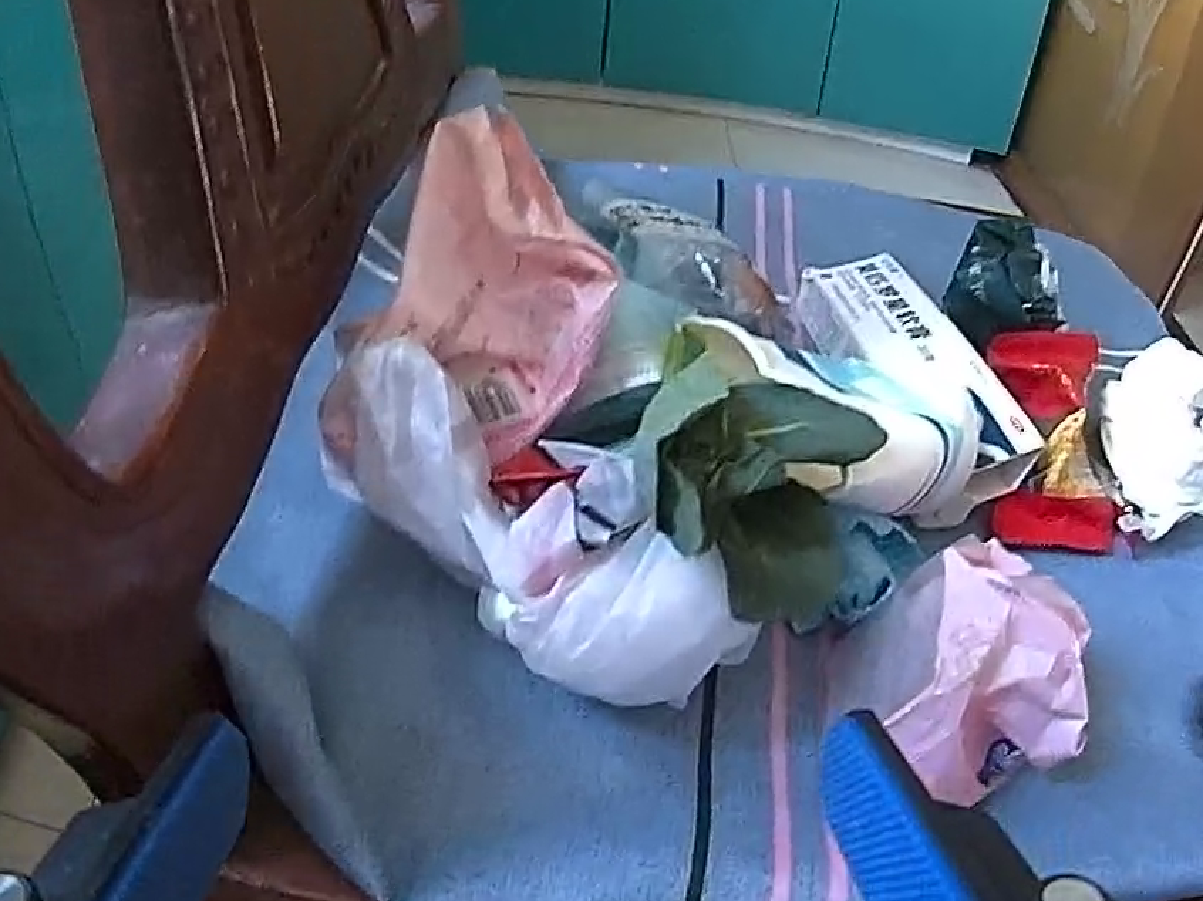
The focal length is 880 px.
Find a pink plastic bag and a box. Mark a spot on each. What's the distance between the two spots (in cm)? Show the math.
Pink plastic bag: pixel (506, 289), depth ≈ 25.8 cm
Box: pixel (869, 309), depth ≈ 32.8 cm
Offset across the image ≈ 14.4 cm
Depth offset = 32.8 - 25.8 = 7.0 cm
Distance = √(offset across the image² + depth offset²) = √(14.4² + 7.0²) = 16.0 cm
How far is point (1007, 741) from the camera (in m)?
0.198
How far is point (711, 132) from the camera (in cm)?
150.7
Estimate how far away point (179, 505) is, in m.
0.177
